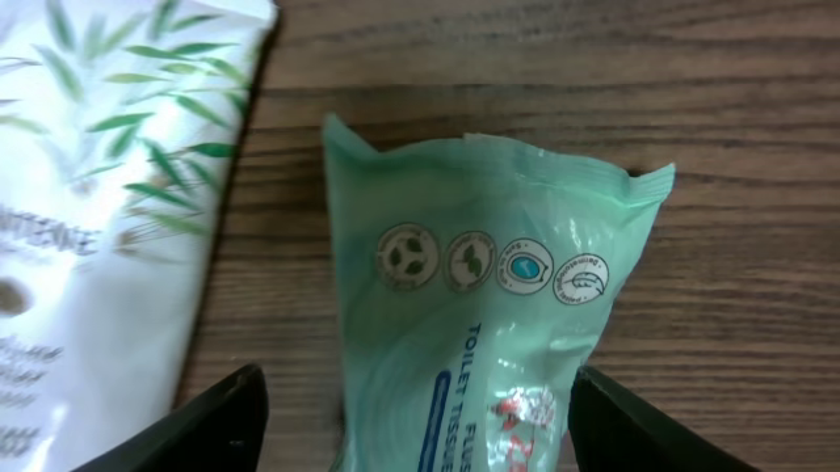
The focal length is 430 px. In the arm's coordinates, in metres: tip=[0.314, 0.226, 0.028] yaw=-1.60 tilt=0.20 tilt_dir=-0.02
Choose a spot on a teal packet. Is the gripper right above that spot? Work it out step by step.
Teal packet: at (491, 228)
Where the gripper would land: (415, 345)
Offset right in the picture ≈ 0.019 m
Offset up in the picture ≈ 0.032 m
Picture right, in the arm's axes = (cos(yaw), sin(yaw)) = (cos(-1.60), sin(-1.60)) = (-0.029, -1.000)
Picture up, in the arm's axes = (-sin(yaw), cos(yaw)) = (1.000, -0.029)
Move = offset right × picture right + offset up × picture up = 0.019 × (-0.029, -1.000) + 0.032 × (1.000, -0.029) = (0.031, -0.020) m
New position = tip + move = (0.314, 0.226) + (0.031, -0.020) = (0.345, 0.206) m
Length of the move = √(0.031² + (-0.020)²) = 0.037 m
Lined up (within 0.02 m)? 0.037 ≥ 0.02, so no
